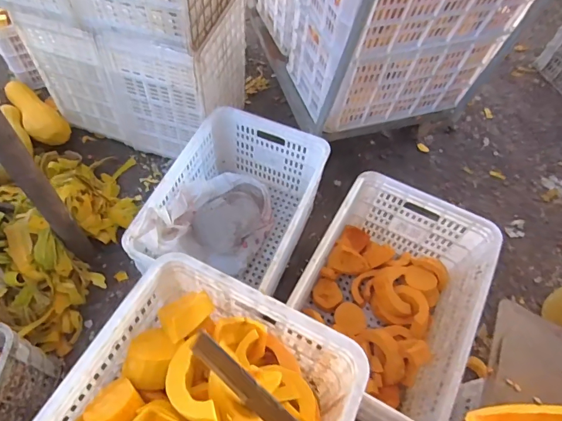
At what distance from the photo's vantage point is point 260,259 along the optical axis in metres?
1.264

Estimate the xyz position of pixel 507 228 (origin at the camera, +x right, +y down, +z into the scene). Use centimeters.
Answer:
(72.0, 5.7, 143.2)

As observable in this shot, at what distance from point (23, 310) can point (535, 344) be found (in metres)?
1.209

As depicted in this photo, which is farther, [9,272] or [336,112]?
[336,112]

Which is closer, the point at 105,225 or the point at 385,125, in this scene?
the point at 105,225

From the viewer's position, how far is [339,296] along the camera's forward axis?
120.5 centimetres

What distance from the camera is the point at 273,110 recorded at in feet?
5.387

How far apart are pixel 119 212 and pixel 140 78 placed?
1.433 feet

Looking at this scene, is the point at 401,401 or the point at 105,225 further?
the point at 105,225

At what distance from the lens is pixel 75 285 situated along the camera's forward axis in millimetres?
1131

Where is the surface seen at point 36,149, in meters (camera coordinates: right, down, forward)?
(-0.907, -0.228, 1.437)

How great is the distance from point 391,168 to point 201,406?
1.172 m

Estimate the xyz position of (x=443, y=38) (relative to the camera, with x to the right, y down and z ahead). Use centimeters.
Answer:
(41.5, -44.6, 111.8)

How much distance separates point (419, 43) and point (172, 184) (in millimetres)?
739

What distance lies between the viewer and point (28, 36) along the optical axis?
1.161 m

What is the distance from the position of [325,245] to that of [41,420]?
2.219ft

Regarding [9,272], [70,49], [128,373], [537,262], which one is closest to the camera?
[128,373]

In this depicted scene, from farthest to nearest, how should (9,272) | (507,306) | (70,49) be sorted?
1. (70,49)
2. (9,272)
3. (507,306)

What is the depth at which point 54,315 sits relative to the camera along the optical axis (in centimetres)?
108.3

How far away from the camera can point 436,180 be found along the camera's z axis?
1498mm

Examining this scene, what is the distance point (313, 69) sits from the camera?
125.8 centimetres

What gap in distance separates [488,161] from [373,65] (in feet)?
2.329

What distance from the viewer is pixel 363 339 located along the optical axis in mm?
1121
